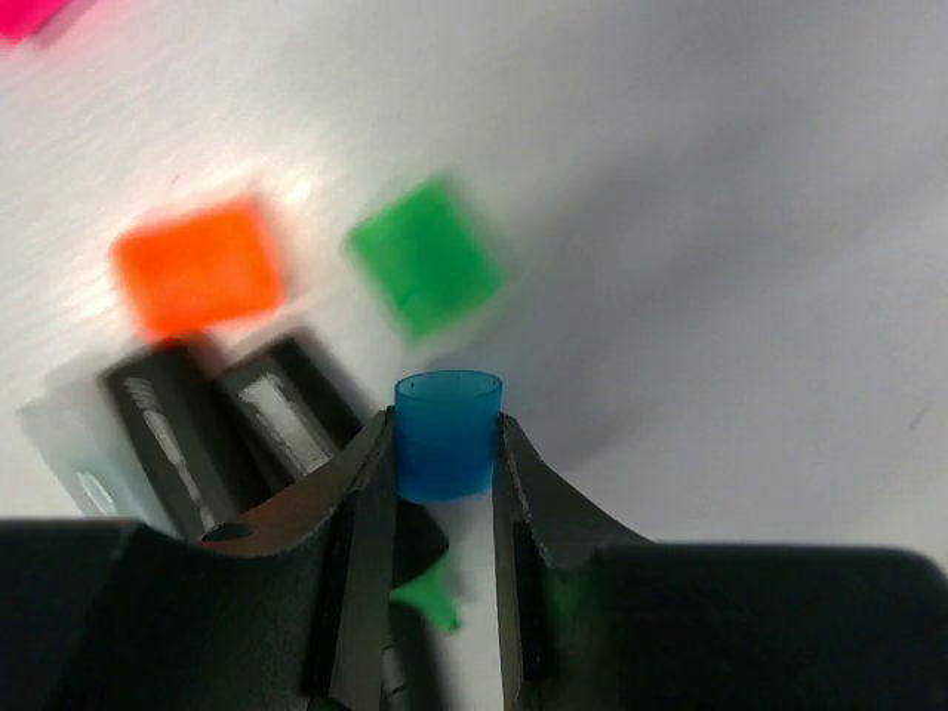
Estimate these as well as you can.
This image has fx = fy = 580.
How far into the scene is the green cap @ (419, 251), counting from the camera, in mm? 142 mm
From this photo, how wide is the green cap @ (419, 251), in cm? 2.8 cm
